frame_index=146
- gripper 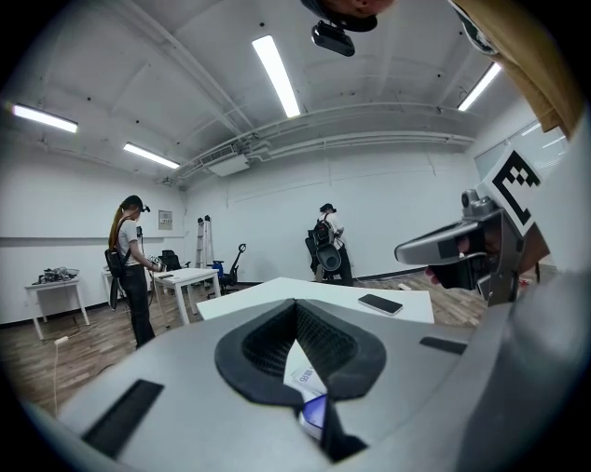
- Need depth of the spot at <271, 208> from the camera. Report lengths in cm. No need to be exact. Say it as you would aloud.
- Three hundred nine centimetres
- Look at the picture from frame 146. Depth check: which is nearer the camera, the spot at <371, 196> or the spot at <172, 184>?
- The spot at <371, 196>
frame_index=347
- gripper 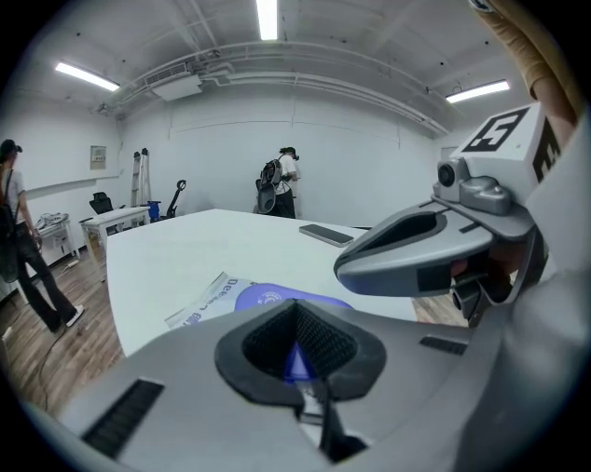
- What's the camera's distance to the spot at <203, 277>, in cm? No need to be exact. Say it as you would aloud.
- Twenty centimetres
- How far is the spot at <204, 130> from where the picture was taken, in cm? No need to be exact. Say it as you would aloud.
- Two hundred three centimetres
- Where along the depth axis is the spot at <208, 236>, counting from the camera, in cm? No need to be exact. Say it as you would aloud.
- Thirty-eight centimetres
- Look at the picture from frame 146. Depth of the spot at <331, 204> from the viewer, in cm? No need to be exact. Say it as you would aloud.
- Two hundred fifty-seven centimetres
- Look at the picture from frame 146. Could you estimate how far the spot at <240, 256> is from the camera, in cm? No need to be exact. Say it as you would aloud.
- Three hundred twenty-five centimetres
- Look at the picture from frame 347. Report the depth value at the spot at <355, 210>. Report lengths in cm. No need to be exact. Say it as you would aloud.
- Two hundred ninety centimetres
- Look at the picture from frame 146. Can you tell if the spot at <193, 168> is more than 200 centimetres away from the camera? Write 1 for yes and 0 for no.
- 1
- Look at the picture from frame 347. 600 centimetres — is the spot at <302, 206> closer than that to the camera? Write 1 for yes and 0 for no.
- 1
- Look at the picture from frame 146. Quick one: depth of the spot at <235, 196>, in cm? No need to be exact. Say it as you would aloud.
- Three hundred thirty-one centimetres
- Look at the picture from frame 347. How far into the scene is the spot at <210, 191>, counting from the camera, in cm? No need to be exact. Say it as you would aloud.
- Two hundred forty-four centimetres
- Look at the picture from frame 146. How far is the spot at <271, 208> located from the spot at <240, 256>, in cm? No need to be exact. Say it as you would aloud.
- One hundred thirty-nine centimetres
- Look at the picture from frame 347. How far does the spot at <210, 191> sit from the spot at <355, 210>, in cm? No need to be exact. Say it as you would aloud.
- Three hundred four centimetres
